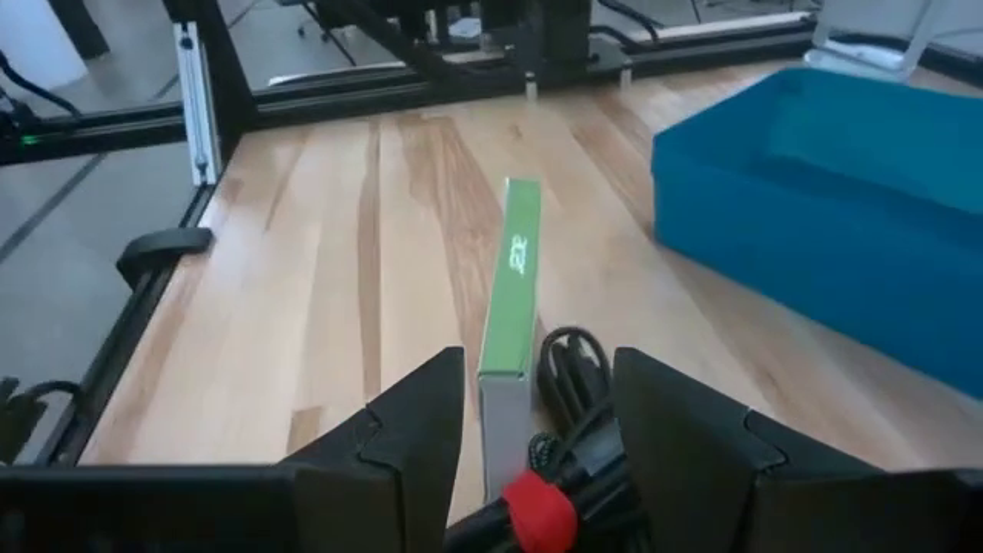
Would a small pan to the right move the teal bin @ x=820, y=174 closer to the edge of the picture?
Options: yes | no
no
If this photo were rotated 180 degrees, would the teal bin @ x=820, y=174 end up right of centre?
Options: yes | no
no
